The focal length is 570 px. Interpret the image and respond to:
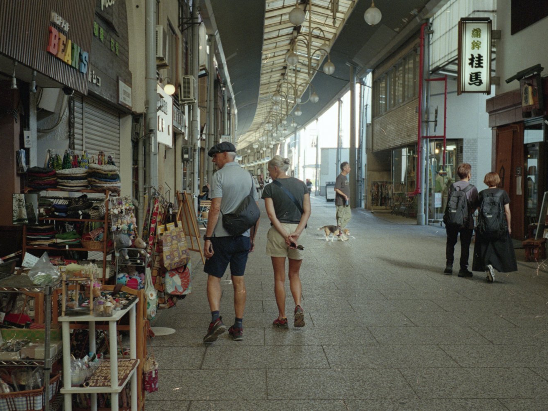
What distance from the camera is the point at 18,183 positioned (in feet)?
19.7

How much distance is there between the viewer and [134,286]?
16.0 ft

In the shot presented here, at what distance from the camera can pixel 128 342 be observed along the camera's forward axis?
191 inches

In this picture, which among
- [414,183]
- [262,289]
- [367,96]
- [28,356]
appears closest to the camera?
[28,356]

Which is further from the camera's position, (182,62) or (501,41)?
(182,62)

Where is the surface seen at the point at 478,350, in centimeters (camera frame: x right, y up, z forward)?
(171, -122, 473)

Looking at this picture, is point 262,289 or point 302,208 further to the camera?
point 262,289

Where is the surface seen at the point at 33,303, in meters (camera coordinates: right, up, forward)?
(-1.94, -0.79, 4.59)

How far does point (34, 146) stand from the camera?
249 inches

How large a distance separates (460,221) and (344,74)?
74.9 feet

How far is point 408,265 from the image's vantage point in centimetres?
973

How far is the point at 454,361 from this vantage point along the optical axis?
175 inches

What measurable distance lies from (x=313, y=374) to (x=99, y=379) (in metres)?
1.62

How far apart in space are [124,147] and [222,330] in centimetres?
697

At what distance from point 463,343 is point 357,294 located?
2.30m

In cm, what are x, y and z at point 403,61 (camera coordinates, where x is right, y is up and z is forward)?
(492, 547, 2148)

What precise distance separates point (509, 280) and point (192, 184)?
10.4 metres

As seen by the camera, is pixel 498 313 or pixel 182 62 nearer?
pixel 498 313

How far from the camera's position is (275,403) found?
3.59 meters

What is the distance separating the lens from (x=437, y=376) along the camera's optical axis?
4114 millimetres

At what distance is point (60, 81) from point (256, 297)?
3340 millimetres

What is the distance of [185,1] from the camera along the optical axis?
16.8 meters

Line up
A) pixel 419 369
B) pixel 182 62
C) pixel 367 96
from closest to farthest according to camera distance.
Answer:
pixel 419 369 < pixel 182 62 < pixel 367 96
